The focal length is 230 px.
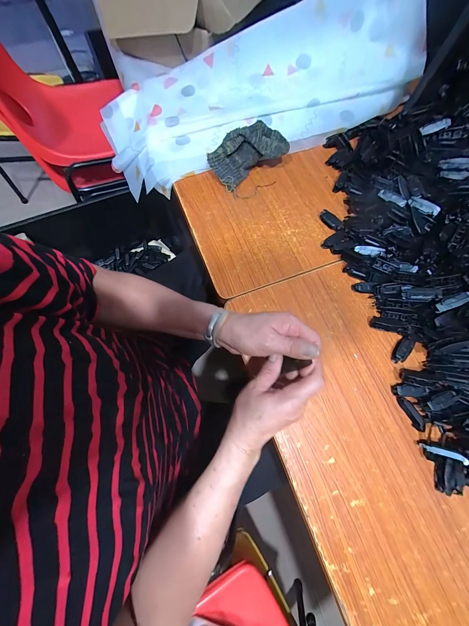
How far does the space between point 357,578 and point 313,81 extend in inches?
32.69

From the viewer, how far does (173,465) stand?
1.125ft

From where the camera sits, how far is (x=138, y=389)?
0.275 metres

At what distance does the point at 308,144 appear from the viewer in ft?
1.647

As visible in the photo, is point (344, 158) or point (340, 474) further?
point (344, 158)

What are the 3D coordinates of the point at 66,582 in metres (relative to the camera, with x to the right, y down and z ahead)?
(-0.114, 0.183, 0.159)

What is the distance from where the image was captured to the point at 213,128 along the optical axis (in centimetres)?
48.5

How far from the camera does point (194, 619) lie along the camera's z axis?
40.0 centimetres

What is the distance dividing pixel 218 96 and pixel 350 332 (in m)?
0.548

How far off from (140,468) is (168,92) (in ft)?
2.261

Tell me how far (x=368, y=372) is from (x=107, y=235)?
100.9cm

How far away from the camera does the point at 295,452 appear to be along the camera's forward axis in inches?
13.17

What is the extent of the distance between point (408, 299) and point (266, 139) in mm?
369

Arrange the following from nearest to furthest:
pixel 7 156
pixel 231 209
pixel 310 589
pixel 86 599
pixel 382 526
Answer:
1. pixel 86 599
2. pixel 382 526
3. pixel 231 209
4. pixel 310 589
5. pixel 7 156

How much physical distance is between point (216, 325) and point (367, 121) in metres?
0.573

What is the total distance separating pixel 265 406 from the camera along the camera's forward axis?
26.7cm

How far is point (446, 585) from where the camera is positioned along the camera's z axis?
294 mm

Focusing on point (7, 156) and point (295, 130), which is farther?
point (7, 156)

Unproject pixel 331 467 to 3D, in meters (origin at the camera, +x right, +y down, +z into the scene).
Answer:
(0.136, 0.217, 0.330)

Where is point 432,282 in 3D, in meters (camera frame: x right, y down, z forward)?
(0.303, -0.046, 0.360)

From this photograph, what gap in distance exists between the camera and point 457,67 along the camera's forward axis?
41.9cm

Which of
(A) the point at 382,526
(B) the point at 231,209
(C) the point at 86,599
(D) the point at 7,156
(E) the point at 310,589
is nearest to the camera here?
(C) the point at 86,599

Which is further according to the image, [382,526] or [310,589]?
[310,589]
